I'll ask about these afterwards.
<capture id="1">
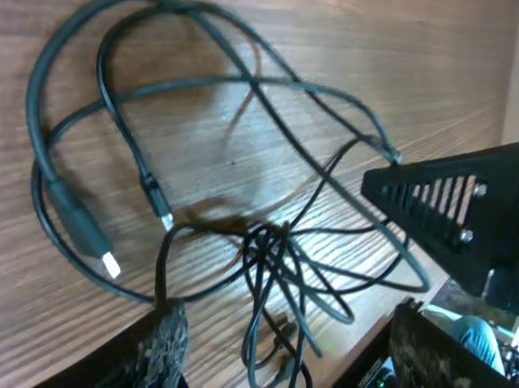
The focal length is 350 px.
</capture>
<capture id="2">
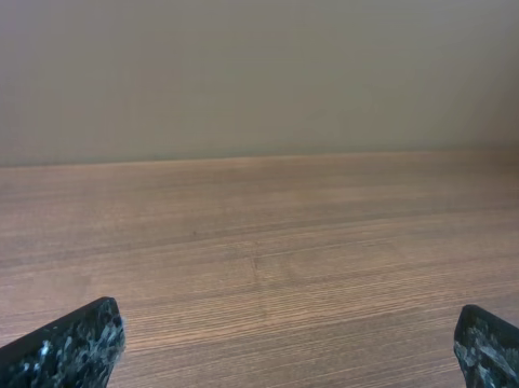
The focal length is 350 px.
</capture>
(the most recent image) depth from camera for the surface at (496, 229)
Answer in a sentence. The picture puts the surface at (496, 229) at a depth of 44.4 centimetres.
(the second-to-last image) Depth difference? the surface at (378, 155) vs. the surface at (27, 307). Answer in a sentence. The surface at (378, 155) is more remote from the camera than the surface at (27, 307) by 17.7 centimetres.
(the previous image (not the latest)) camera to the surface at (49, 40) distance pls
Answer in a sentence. The estimated depth of the surface at (49, 40) from the camera is 14.1 centimetres.
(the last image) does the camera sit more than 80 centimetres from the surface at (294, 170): Nope.
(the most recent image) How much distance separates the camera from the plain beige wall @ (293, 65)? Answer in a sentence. The plain beige wall @ (293, 65) has a depth from the camera of 58.2 centimetres.
